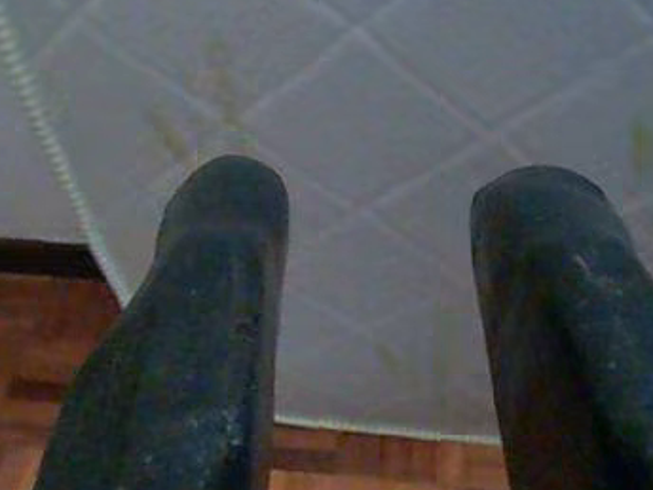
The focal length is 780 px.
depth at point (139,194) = 51.3cm
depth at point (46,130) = 46.6cm
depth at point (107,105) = 44.3cm
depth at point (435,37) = 37.9cm
